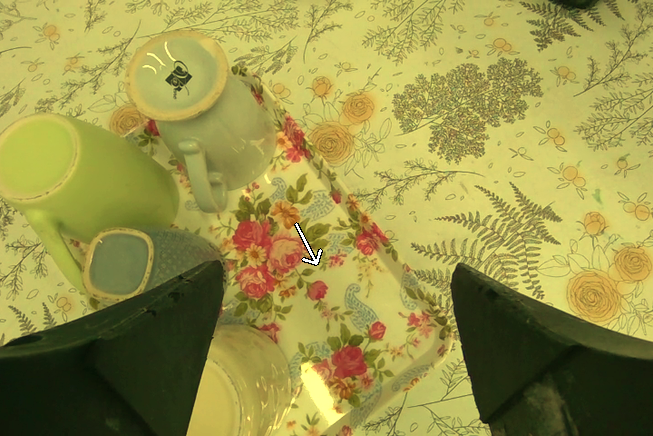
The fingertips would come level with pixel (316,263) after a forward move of 89 millimetres.
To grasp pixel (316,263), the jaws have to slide left.
